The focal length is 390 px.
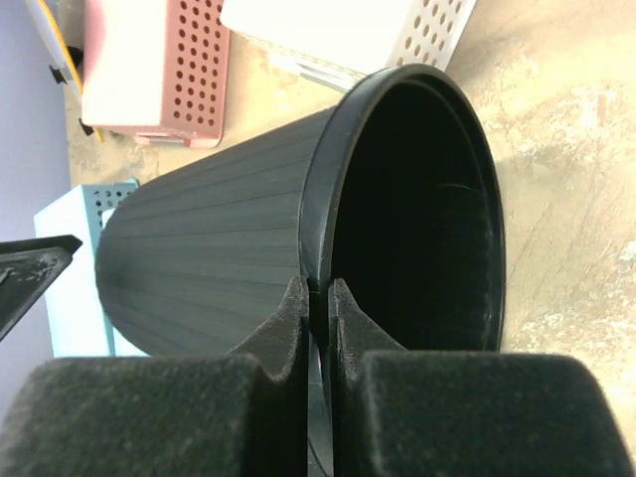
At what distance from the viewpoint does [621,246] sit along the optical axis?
26.9cm

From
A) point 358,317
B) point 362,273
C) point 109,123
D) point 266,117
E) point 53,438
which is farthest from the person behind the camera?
point 109,123

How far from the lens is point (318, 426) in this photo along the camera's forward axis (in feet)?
0.47

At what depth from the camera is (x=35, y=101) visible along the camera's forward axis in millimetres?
734

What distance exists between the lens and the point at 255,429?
0.04 meters

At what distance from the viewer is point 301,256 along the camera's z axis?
0.14m

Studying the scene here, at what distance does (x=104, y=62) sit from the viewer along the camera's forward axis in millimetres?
489

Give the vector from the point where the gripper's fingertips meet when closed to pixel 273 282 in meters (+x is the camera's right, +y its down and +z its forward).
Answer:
(-0.021, 0.001, 0.020)

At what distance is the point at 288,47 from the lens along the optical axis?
325mm

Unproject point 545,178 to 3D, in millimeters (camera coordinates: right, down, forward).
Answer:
(167, -50, 293)

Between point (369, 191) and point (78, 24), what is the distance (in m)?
0.78

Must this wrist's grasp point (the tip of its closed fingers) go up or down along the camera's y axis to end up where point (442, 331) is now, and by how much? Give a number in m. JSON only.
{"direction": "down", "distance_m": 0.043}

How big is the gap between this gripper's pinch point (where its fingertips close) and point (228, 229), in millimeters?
71

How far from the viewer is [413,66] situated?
167 millimetres

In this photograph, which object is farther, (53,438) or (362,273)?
(362,273)

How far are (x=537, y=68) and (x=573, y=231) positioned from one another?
0.412 ft

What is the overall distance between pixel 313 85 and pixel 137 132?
0.27 metres

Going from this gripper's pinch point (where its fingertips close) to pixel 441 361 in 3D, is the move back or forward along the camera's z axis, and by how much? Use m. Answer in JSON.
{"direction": "back", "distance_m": 0.115}

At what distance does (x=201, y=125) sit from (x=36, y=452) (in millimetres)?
486

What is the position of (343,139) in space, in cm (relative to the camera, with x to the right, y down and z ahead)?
(0.7, -3.7, 13.7)

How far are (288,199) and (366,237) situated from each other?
99mm

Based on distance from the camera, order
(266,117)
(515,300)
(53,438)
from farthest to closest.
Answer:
(266,117) > (515,300) > (53,438)

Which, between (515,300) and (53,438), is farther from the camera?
(515,300)

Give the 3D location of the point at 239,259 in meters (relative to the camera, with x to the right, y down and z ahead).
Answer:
(-0.041, 0.008, 0.188)

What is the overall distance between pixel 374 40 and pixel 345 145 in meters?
0.18

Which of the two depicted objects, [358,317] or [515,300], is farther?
[515,300]

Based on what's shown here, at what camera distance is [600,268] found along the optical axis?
0.907 feet
